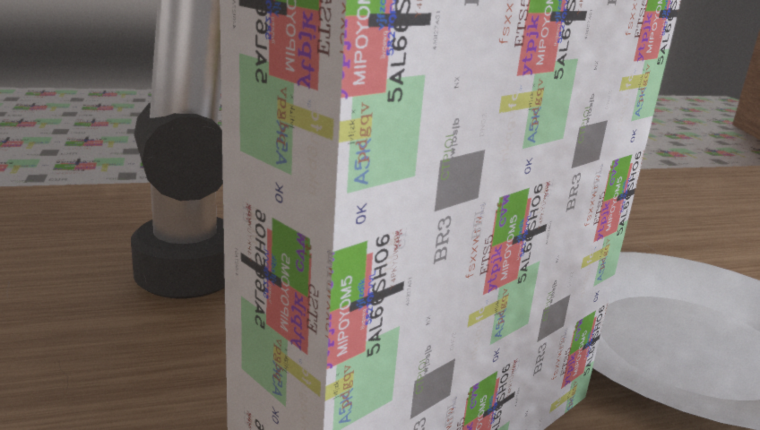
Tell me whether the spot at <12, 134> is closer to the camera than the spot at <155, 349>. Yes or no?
no
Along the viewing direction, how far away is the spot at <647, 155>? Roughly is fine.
388 cm
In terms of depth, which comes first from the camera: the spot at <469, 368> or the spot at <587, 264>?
the spot at <469, 368>
